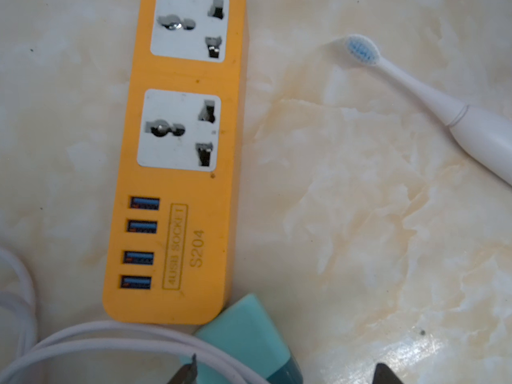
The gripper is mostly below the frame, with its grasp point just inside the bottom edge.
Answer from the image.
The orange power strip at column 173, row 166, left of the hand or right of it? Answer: left
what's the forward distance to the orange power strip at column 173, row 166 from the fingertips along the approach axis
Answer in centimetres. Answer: 5.6
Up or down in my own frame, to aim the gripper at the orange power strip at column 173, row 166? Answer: up
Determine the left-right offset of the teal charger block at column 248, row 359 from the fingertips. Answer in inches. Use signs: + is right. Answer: -0.6
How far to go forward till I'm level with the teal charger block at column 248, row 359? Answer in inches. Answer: 0.7
